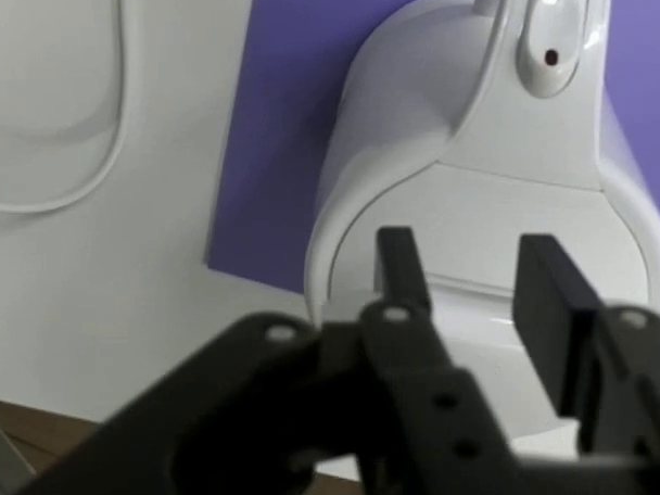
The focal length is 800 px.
how far apart the mat seen at <300, 74> and the spot at pixel <370, 61> about 67 mm
What's the depth to the mat seen at <300, 74>? about 421 mm
Report the depth value at the spot at pixel <370, 61>. about 365 mm
From the camera, how far is the spot at pixel <550, 296>? about 146 mm
From the camera, how far is the spot at pixel <73, 54>? about 435 mm
Check whether the distance from the camera to the spot at pixel <156, 150> exceeds 300 mm. (yes/no) yes
Depth of the spot at pixel <525, 290> from the viewer? about 165 mm
